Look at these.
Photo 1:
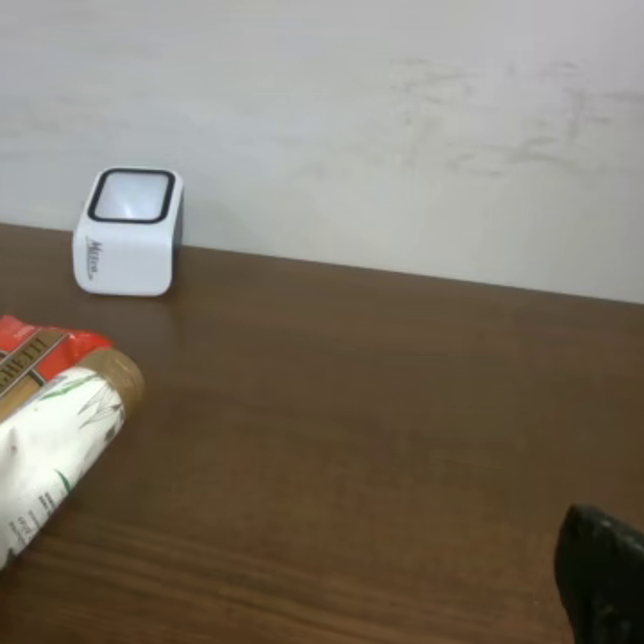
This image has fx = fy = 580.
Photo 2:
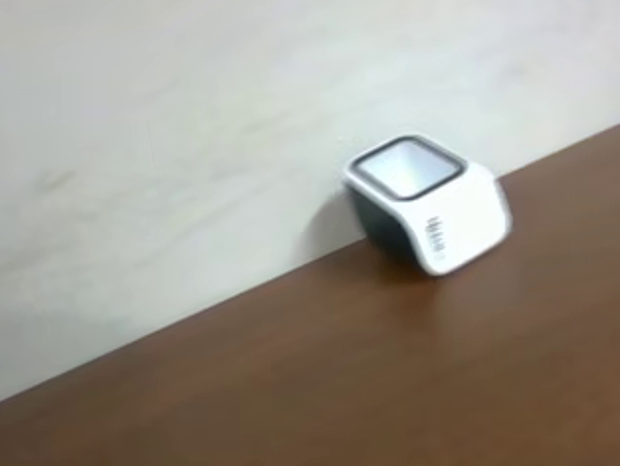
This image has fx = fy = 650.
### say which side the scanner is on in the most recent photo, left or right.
Right.

